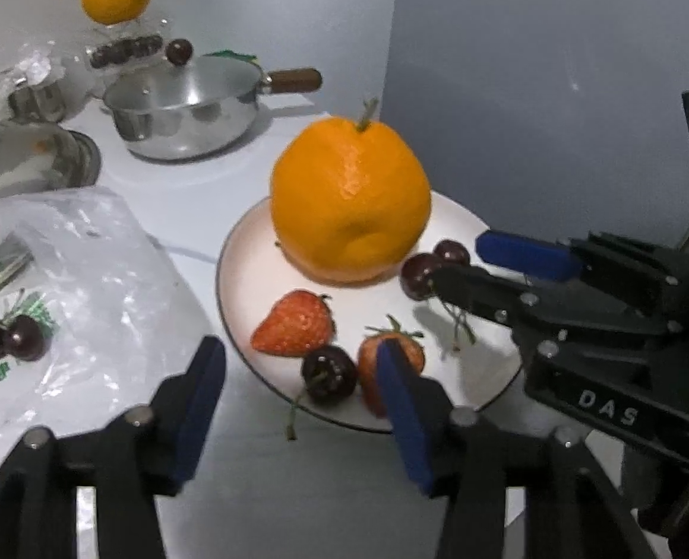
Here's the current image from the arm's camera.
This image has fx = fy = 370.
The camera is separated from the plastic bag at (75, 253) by 158mm.
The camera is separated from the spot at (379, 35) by 664mm.
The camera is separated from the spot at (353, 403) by 169mm.
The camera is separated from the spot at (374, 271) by 201mm.
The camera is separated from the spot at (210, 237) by 251mm.
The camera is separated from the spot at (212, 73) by 327mm.
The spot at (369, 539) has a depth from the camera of 138mm.
